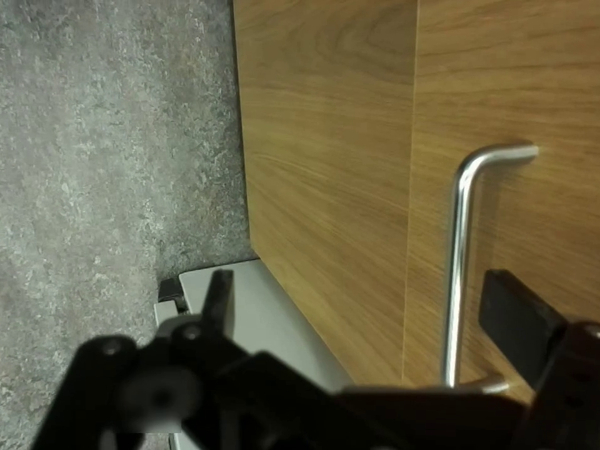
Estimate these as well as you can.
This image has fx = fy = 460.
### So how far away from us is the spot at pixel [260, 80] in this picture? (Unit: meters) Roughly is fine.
Depth: 0.66 m.

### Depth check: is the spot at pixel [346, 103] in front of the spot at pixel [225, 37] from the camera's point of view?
Yes.

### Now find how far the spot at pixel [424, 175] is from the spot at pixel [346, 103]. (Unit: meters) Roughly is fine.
Just about 0.19 m.

